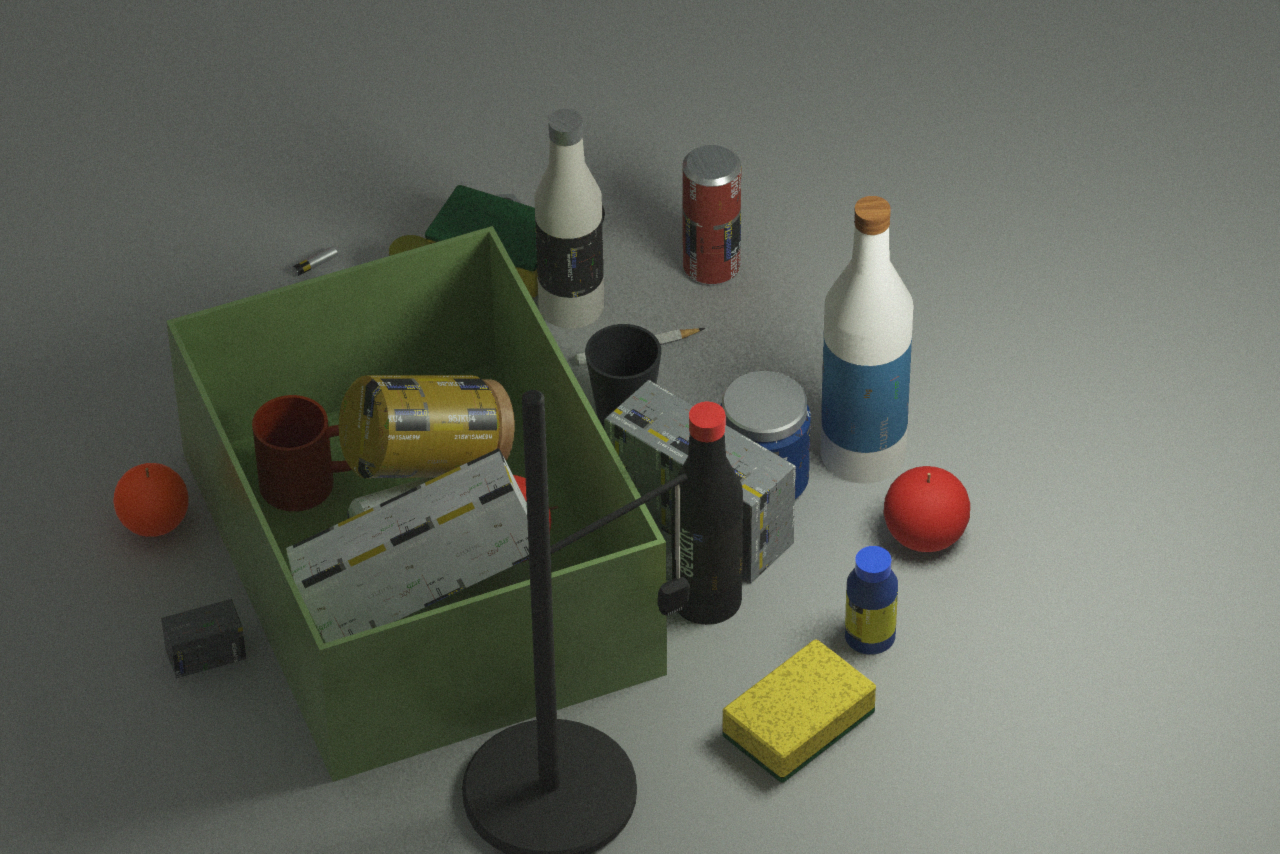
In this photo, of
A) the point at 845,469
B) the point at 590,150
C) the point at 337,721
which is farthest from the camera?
the point at 590,150

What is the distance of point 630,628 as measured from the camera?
366.4cm

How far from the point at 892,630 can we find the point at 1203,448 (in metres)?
0.36

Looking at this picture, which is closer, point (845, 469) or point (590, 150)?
point (845, 469)

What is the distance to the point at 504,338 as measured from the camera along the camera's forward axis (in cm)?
391.4

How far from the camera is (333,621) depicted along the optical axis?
3.62 metres

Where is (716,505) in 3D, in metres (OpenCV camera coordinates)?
(0.064, 0.065, 3.659)

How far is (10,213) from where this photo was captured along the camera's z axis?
13.509ft

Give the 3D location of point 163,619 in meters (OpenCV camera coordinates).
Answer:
(-0.403, 0.163, 3.718)

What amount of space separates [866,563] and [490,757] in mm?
353

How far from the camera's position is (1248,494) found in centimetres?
386.0

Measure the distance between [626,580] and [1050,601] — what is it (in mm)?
398

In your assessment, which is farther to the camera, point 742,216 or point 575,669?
point 742,216

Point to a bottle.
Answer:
(709, 521)

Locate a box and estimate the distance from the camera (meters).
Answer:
(203, 638), 3.706 meters

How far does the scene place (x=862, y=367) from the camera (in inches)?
148.26

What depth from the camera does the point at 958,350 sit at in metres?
3.98

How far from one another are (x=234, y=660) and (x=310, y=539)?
0.15 m

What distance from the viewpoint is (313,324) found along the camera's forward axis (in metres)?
3.85
